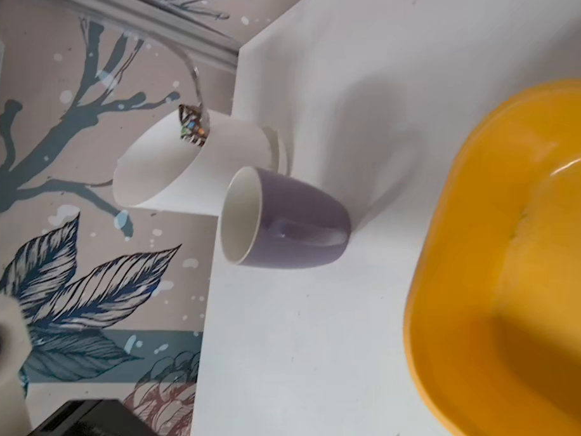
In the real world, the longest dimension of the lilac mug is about 11.9cm.
